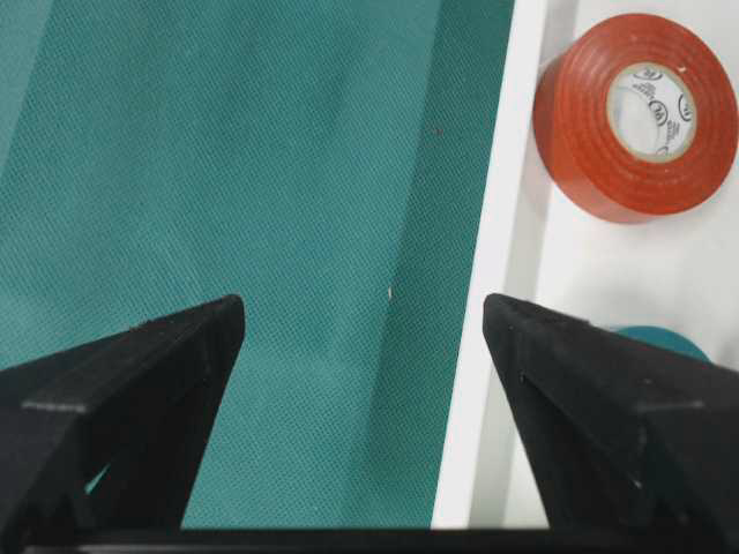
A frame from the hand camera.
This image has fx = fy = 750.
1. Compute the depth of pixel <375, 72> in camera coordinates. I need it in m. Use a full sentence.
The distance from the camera to pixel <375, 72> is 0.26 m.
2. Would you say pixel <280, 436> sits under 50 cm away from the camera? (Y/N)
Y.
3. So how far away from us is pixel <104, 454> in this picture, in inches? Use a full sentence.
Pixel <104, 454> sits 4 in from the camera.
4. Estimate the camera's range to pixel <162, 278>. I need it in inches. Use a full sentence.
Pixel <162, 278> is at a depth of 9 in.
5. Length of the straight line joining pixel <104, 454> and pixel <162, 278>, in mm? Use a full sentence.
The estimated distance from pixel <162, 278> to pixel <104, 454> is 147 mm.
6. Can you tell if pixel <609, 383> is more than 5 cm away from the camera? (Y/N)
Y.
